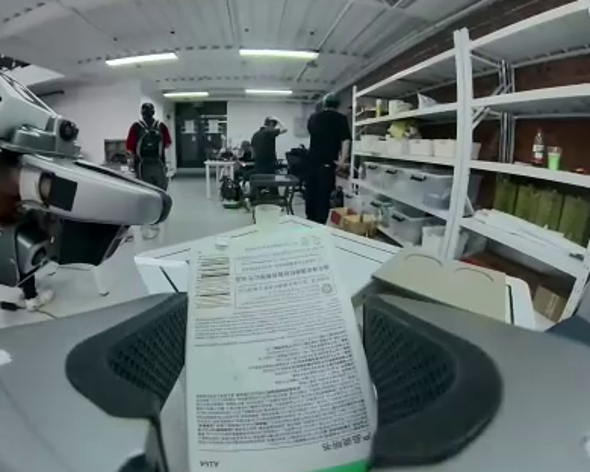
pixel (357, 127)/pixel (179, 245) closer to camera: pixel (179, 245)
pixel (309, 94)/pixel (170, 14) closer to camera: pixel (170, 14)
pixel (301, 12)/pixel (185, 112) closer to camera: pixel (301, 12)
